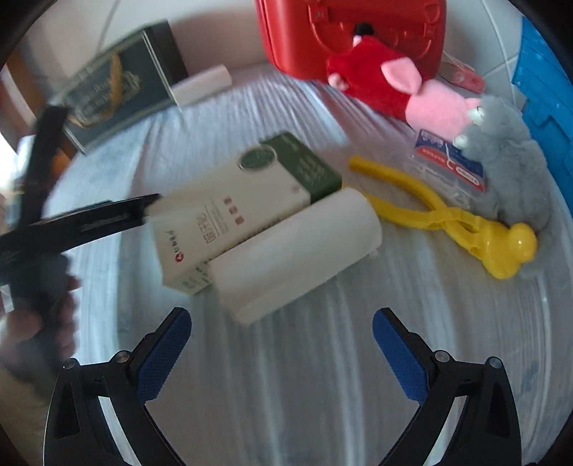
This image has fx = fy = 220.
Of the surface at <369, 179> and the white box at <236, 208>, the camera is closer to the white box at <236, 208>.
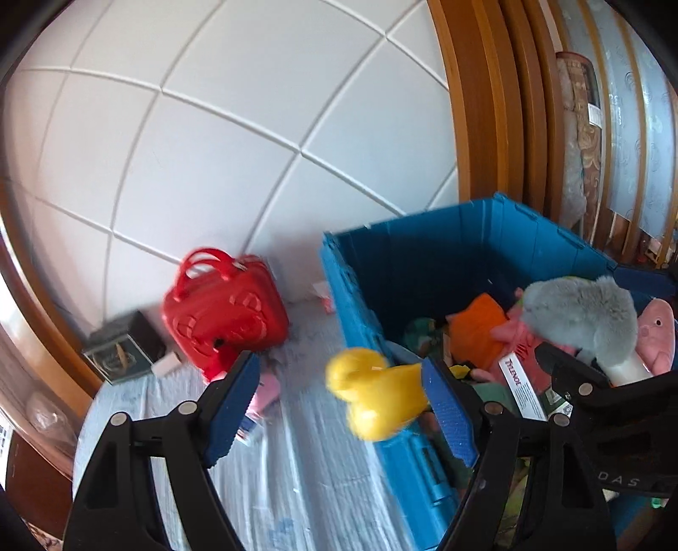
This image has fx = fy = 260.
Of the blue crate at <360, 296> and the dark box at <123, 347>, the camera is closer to the blue crate.
